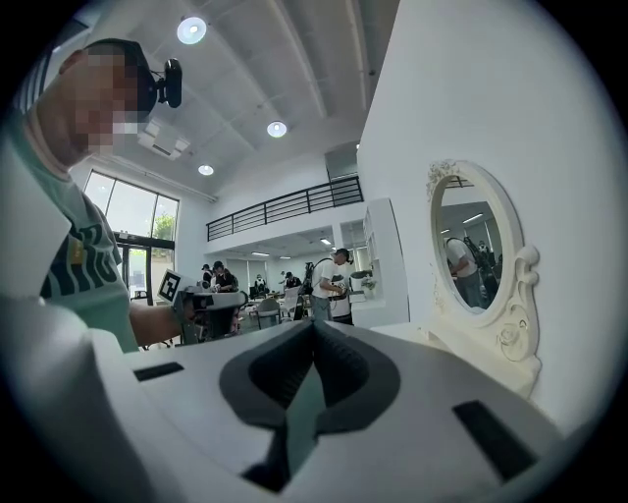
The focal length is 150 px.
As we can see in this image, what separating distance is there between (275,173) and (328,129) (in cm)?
219.2

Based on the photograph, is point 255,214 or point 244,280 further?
point 244,280

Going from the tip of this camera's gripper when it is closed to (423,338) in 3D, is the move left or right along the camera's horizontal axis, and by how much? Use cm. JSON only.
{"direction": "right", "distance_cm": 60.8}

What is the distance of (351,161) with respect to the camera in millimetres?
4056

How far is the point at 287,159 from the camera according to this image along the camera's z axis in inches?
167.71

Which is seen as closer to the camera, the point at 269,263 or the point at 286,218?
the point at 286,218

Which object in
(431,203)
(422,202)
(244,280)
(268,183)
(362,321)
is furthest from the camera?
(244,280)

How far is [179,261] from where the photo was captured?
4.055 m

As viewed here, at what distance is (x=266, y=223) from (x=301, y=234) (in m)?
1.186

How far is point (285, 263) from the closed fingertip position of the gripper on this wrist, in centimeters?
578.1

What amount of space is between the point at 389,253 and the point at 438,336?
1019mm

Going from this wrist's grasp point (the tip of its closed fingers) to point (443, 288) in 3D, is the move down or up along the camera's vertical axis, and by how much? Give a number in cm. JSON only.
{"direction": "down", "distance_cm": 14.8}

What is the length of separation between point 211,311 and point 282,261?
5.638 meters

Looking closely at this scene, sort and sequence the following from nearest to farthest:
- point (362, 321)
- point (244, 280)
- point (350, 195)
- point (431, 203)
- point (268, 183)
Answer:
point (431, 203)
point (362, 321)
point (350, 195)
point (268, 183)
point (244, 280)

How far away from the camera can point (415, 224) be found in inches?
37.05

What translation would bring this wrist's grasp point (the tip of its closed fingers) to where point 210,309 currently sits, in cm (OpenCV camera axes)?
(-19.6, 6.5, 13.9)

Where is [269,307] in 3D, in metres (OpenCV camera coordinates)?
(-0.895, 1.169, 2.814)

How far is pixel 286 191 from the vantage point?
14.222ft

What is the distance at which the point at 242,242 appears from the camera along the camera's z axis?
15.111ft

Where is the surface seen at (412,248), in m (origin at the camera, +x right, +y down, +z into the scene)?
(0.806, -0.016, 1.079)

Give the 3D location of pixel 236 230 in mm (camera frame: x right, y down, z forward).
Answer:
(-2631, -674, 4735)

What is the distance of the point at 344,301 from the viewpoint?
2.753 metres

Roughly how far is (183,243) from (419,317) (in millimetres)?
6440

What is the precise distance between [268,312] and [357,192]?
3.645 metres

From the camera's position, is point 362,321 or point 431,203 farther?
point 362,321

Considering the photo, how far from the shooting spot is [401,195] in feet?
3.636

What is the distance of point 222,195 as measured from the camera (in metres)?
5.136
